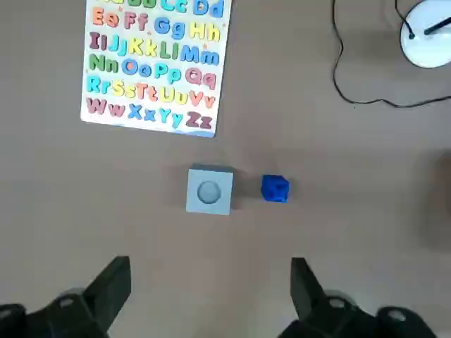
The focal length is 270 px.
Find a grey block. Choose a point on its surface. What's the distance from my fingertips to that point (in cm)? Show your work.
Where the fingertips would meet: pixel (212, 261), depth ≈ 15.6 cm
Grey block: pixel (209, 190), depth ≈ 56.9 cm
Forward = object depth - fingertip depth = 56.9 - 15.6 = 41.3 cm
Right of the fingertips ≈ -2.7 cm
Down from the fingertips ≈ -1.4 cm
Straight-line distance = sqrt(forward^2 + right^2 + down^2) = sqrt(41.3^2 + (-2.7)^2 + (-1.4)^2) = 41.4 cm
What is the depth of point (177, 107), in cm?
60.0
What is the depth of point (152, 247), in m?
0.662
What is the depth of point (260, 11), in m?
0.570
